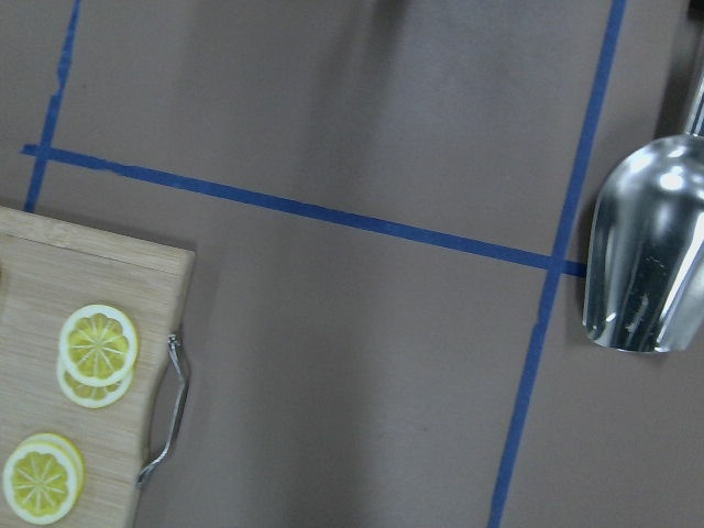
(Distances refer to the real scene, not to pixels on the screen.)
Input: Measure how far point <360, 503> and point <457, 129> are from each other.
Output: 28.6 cm
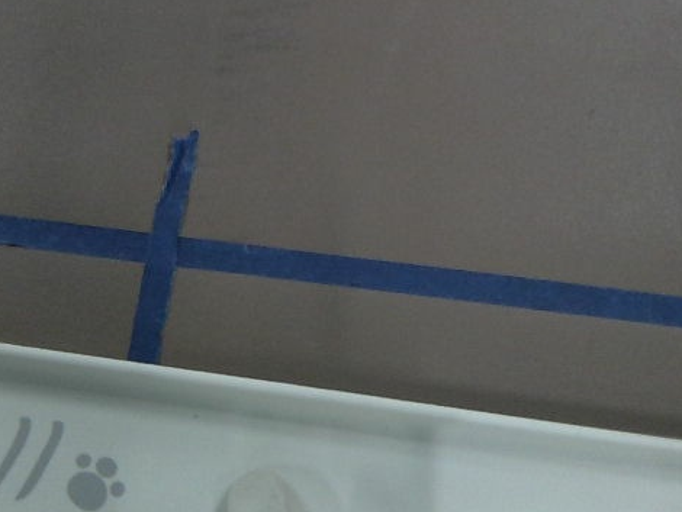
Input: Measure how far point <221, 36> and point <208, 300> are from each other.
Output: 9.2 cm
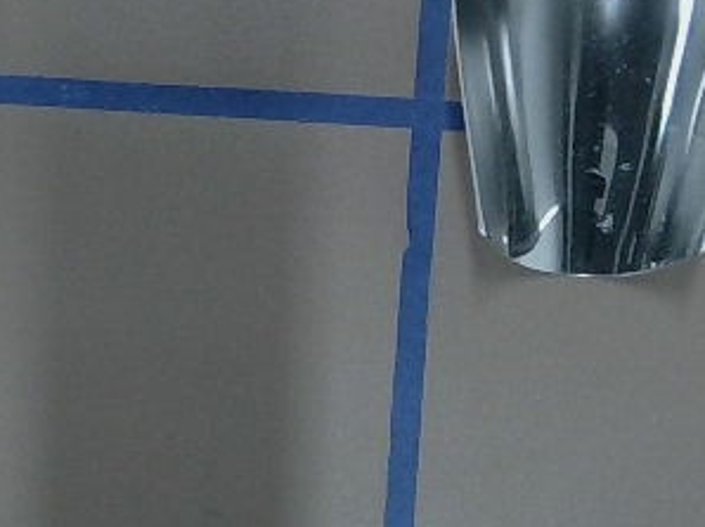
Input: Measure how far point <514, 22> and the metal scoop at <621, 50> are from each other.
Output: 3.3 cm
